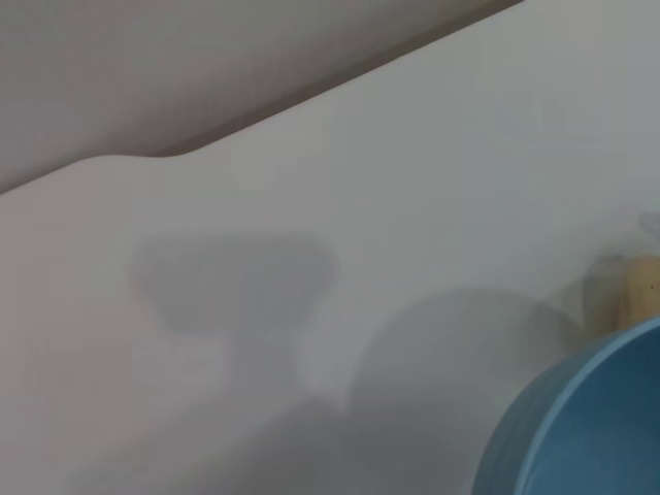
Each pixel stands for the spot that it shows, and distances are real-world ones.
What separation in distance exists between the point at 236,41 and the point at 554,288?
0.227 m

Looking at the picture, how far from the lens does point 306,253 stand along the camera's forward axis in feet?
1.156

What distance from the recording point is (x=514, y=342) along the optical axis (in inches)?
13.23

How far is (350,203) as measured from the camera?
367 mm

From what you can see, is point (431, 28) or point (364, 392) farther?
point (431, 28)

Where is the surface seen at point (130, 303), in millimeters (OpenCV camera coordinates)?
(-103, 29, 337)

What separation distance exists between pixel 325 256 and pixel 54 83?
0.164 m

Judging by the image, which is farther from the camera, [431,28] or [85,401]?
[431,28]

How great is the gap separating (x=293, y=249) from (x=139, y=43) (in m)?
0.133

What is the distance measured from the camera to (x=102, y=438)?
308 millimetres

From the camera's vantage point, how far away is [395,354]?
33.1 cm

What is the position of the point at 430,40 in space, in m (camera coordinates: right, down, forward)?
(0.079, -0.155, 0.467)

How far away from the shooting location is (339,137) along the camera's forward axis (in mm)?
385

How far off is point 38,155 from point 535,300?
286 mm

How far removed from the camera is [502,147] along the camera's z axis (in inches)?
15.23

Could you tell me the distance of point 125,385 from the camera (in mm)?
319
